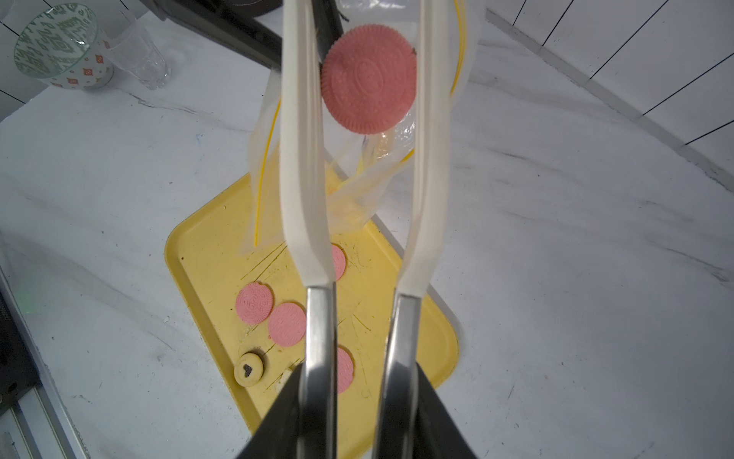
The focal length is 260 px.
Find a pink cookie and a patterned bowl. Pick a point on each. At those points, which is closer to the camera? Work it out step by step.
Pink cookie: pixel (253, 303), depth ≈ 28.9 cm
Patterned bowl: pixel (59, 43), depth ≈ 37.6 cm
Comparison: 28.9 < 37.6
Answer: pink cookie
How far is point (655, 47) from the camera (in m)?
0.285
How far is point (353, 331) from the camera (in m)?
0.279
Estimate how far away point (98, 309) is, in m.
0.308
